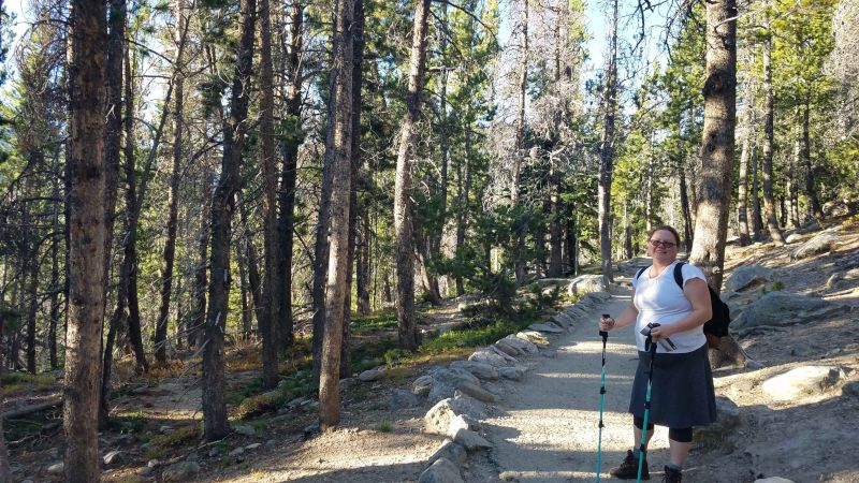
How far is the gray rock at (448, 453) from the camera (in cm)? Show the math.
Endpoints: (429, 457), (467, 457)
True size ~ 36.6 cm
Size in the image = 467 - 429 = 38 px
Focal length ~ 570 px
Distance from the camera = focal length * true size / size in the image = 570 * 36.6 / 38 = 549.0 cm
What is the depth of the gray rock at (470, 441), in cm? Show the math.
Endpoints: (459, 429), (488, 449)
True size ~ 35.1 cm
Size in the image = sqrt((488 - 459)**2 + (449 - 429)**2) = 35 px
Distance from the camera = focal length * true size / size in the image = 570 * 35.1 / 35 = 571.6 cm
